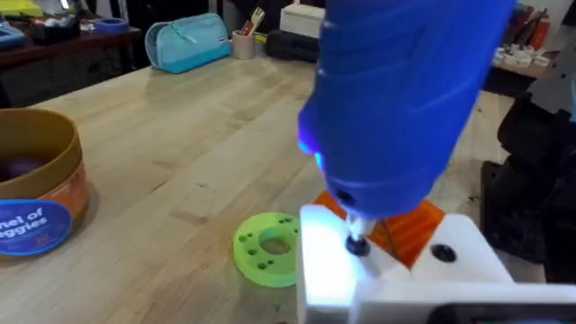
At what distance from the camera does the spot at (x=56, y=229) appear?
About 0.315 m
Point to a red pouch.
I can't tell, because I don't see any red pouch.
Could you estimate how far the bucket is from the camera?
About 0.288 m
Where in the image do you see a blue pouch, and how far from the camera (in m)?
(x=184, y=42), 0.737 m
